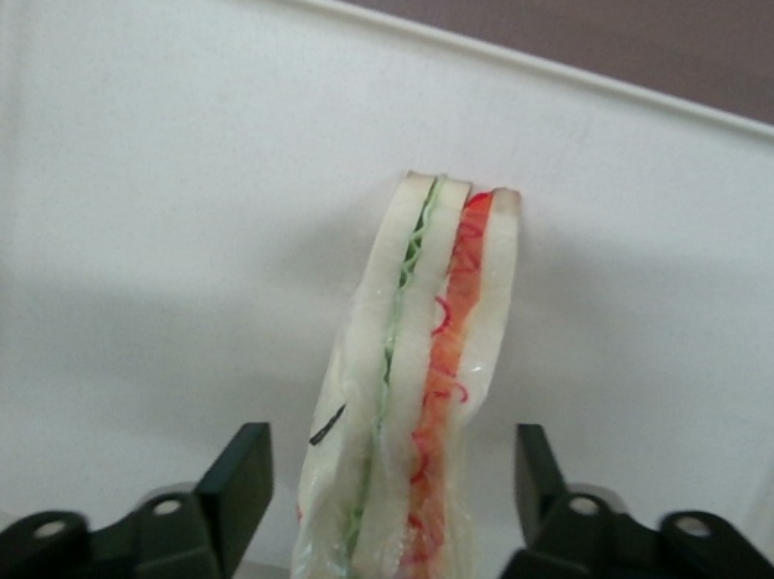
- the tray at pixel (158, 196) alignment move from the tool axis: Left: 98mm and up: 67mm
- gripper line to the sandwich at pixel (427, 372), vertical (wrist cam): Up: 15mm
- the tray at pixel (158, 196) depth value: 224mm
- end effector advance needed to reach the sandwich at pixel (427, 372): 18mm
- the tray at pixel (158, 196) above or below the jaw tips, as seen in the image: Above
